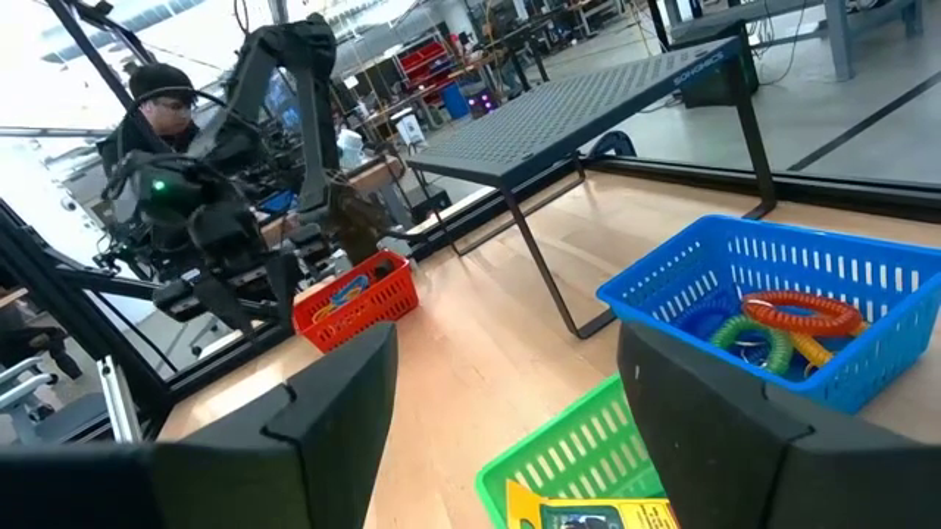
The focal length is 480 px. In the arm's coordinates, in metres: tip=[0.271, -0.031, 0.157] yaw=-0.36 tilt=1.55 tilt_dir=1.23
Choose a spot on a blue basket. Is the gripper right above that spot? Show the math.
Blue basket: pixel (865, 379)
Going straight down, the gripper lands: below the image
Offset right in the image ≈ 0.125 m
Offset up in the image ≈ 0.095 m
Image right, in the arm's axes = (cos(yaw), sin(yaw)) = (cos(-0.36), sin(-0.36)) = (0.936, -0.352)
Image up, in the arm's axes = (-sin(yaw), cos(yaw)) = (0.352, 0.936)
Move = offset right * image right + offset up * image up = 0.125 * (0.936, -0.352) + 0.095 * (0.352, 0.936) = (0.150, 0.045) m
Target = tip + move = (0.271, -0.031) + (0.150, 0.045) = (0.421, 0.014) m
Distance to move = sqrt(0.150^2 + 0.045^2) = 0.157 m
Lined up (within 0.02 m)? 0.157 >= 0.02, so no
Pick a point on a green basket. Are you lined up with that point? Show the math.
Green basket: pixel (590, 440)
Going straight down, the gripper lands: below the image
Offset right in the image ≈ -0.008 m
Offset up in the image ≈ 0.105 m
Image right, in the arm's axes = (cos(yaw), sin(yaw)) = (cos(-0.36), sin(-0.36)) = (0.936, -0.352)
Image up, in the arm's axes = (-sin(yaw), cos(yaw)) = (0.352, 0.936)
Move = offset right * image right + offset up * image up = -0.008 * (0.936, -0.352) + 0.105 * (0.352, 0.936) = (0.029, 0.101) m
Target = tip + move = (0.271, -0.031) + (0.029, 0.101) = (0.300, 0.070) m
Distance to move = sqrt(0.029^2 + 0.101^2) = 0.105 m
Lined up (within 0.02 m)? 0.105 >= 0.02, so no
